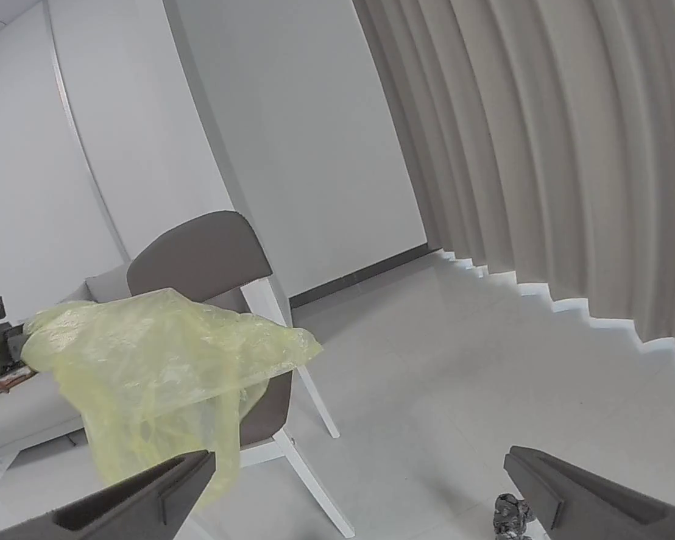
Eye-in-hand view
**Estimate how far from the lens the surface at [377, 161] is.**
Its depth is about 2.184 meters.

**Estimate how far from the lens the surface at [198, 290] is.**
Its depth is about 0.798 meters.

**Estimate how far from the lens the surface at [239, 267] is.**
Its depth is about 0.796 meters.

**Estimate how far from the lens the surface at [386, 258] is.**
Its depth is about 2.344 meters.

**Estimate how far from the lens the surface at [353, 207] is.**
Its depth is about 2.224 meters.

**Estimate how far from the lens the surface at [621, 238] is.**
Its depth is about 0.824 meters.

